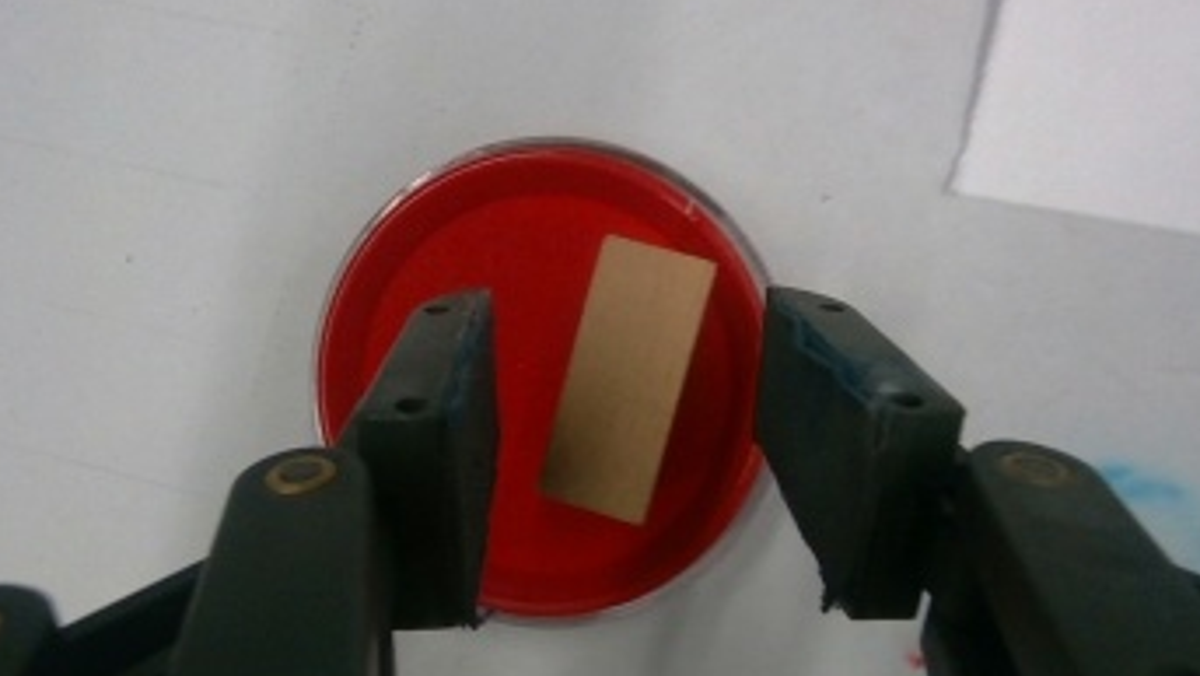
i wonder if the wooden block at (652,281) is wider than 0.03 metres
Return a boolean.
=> false
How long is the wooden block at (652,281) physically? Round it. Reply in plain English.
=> About 0.03 metres, I think.
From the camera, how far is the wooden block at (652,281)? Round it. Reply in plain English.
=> Roughly 0.10 metres.
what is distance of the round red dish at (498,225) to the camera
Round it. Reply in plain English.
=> Its depth is about 0.13 metres.
